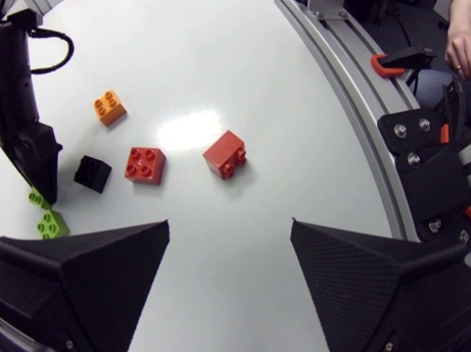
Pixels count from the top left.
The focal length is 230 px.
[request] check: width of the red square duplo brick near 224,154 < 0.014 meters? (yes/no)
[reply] no
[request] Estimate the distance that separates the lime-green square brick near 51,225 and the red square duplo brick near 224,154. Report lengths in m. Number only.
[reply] 0.204
